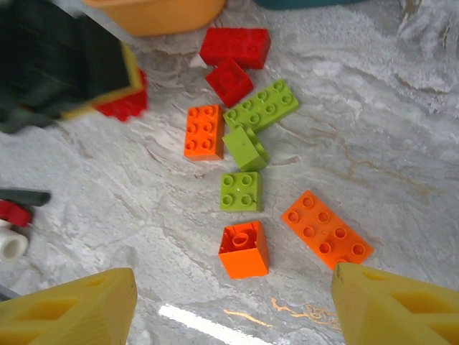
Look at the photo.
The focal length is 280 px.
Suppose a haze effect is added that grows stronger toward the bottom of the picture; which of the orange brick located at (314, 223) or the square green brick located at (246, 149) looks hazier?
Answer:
the orange brick
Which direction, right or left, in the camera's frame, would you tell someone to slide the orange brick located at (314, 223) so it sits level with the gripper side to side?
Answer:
left
